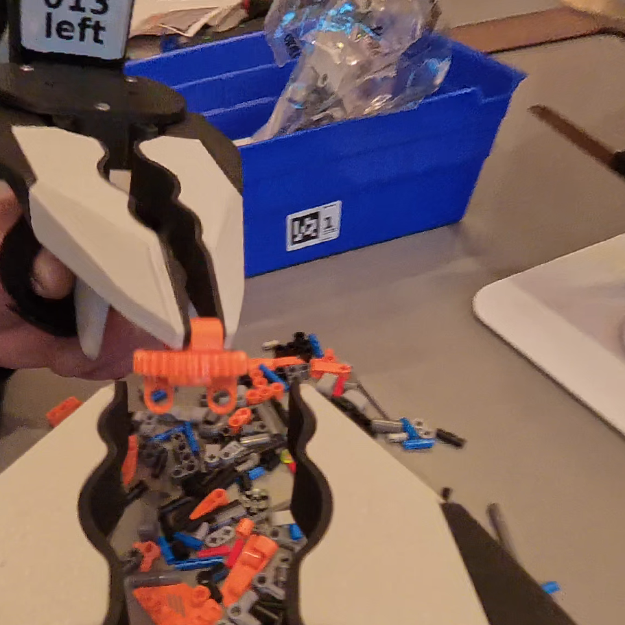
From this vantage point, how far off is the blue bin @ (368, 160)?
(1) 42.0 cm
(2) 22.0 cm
(1) 42.0 cm
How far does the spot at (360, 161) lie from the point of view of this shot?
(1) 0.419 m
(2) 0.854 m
(1) 0.419 m
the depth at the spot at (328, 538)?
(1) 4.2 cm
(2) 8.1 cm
(2) 8.1 cm
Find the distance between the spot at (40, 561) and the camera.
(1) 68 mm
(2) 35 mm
(1) 68 mm
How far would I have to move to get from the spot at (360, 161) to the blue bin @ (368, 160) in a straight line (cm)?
0.6 cm
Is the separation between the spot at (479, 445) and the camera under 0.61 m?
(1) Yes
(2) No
(1) Yes
